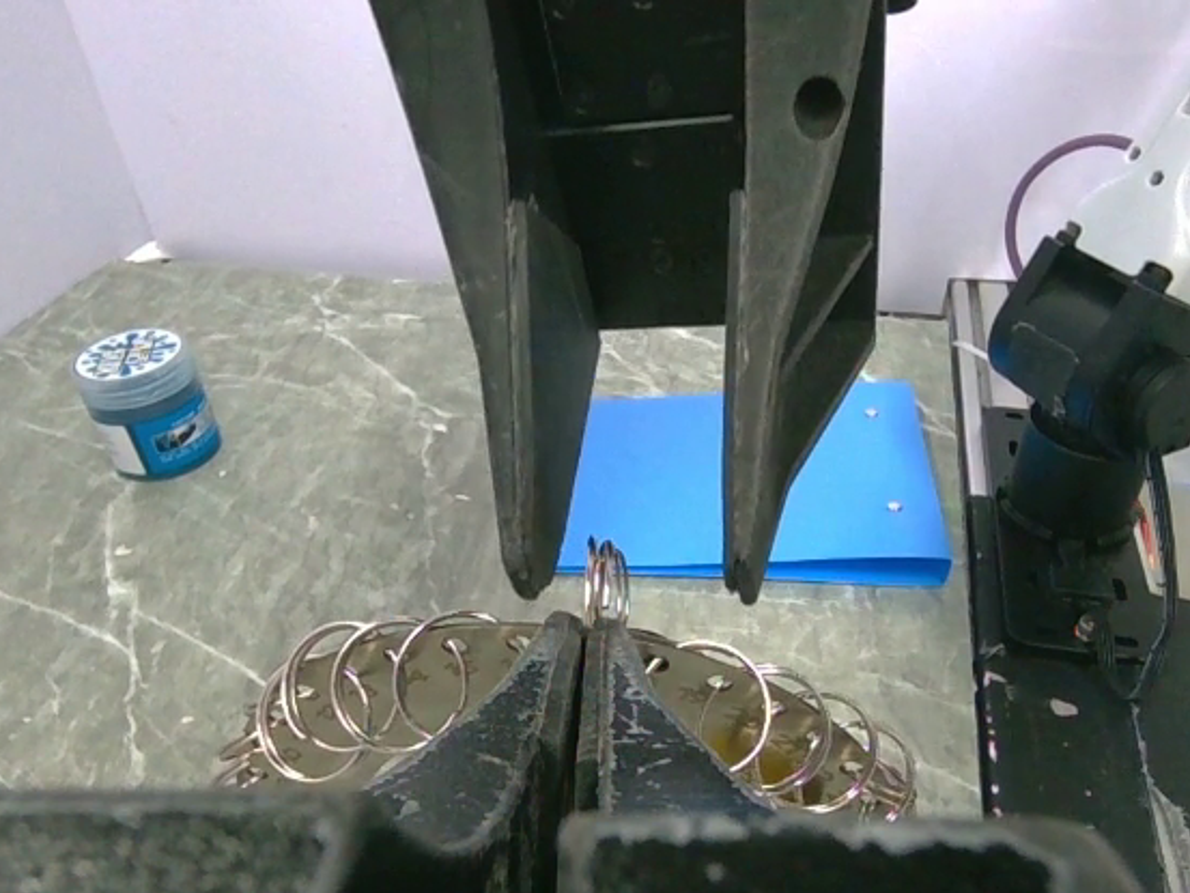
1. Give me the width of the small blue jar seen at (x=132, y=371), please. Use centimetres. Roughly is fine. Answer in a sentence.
Width-wise, the small blue jar seen at (x=132, y=371) comes in at 6 centimetres.
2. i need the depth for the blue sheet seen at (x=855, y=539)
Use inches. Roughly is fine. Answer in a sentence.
The camera is separated from the blue sheet seen at (x=855, y=539) by 19 inches.
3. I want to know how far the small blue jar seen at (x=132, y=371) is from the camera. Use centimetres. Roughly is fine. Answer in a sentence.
The small blue jar seen at (x=132, y=371) is at a depth of 52 centimetres.
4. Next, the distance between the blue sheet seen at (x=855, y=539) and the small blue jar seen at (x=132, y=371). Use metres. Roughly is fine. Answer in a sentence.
The blue sheet seen at (x=855, y=539) and the small blue jar seen at (x=132, y=371) are 0.41 metres apart.
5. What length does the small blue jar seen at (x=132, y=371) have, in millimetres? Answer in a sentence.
End to end, the small blue jar seen at (x=132, y=371) spans about 87 millimetres.
